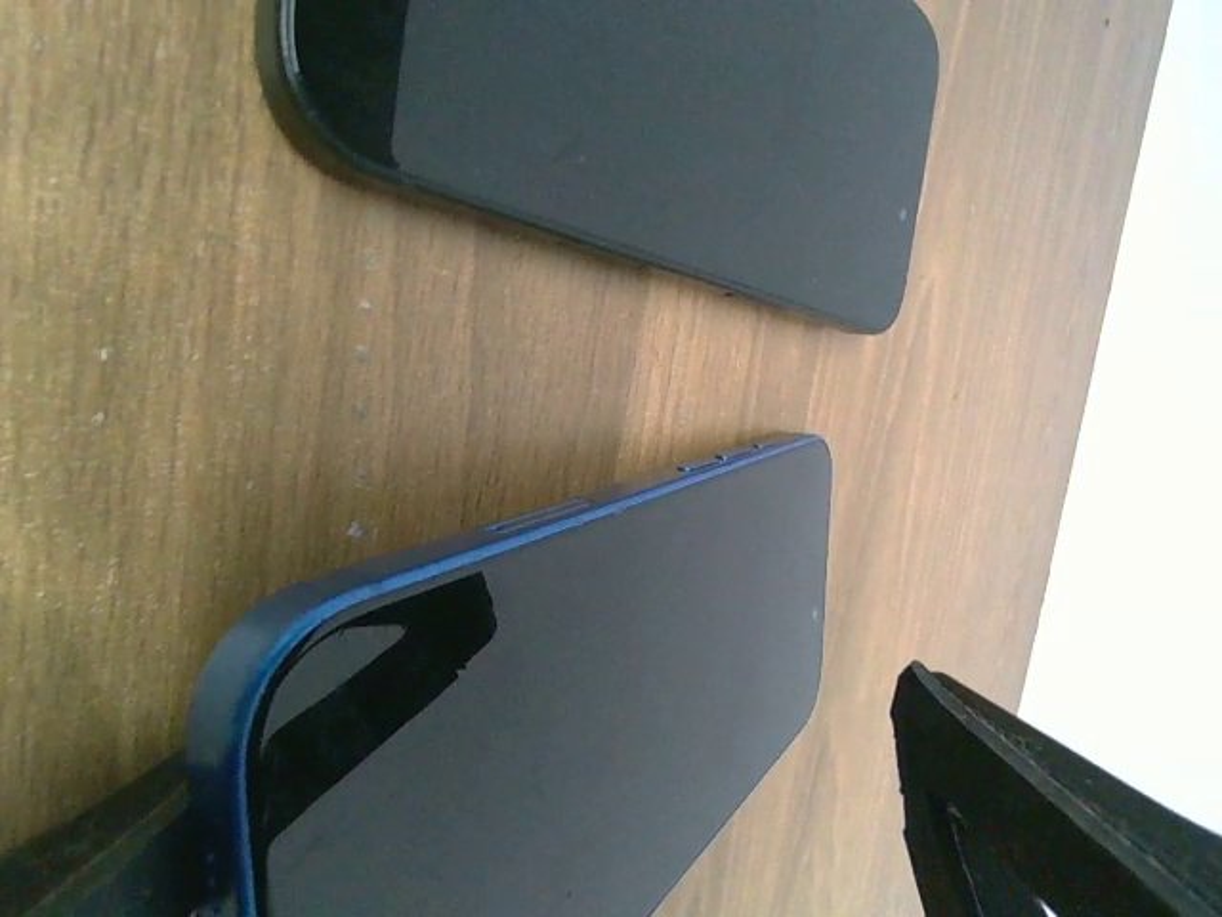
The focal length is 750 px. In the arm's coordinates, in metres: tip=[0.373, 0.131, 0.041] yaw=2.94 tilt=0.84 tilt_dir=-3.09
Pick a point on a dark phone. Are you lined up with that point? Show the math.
Dark phone: at (736, 144)
Going straight down, the gripper lands at: (563, 689)
Offset right in the image ≈ 0.052 m
Offset up in the image ≈ 0.075 m
Image right, in the arm's axes = (cos(yaw), sin(yaw)) = (cos(2.94), sin(2.94)) = (-0.980, 0.200)
Image up, in the arm's axes = (-sin(yaw), cos(yaw)) = (-0.200, -0.980)
Move = offset right × image right + offset up × image up = 0.052 × (-0.980, 0.200) + 0.075 × (-0.200, -0.980) = (-0.066, -0.063) m
Target = tip + move = (0.373, 0.131) + (-0.066, -0.063) = (0.307, 0.068) m
Distance to move = √((-0.066)² + (-0.063)²) = 0.091 m
Lined up (within 0.02 m)? 0.091 ≥ 0.02, so no
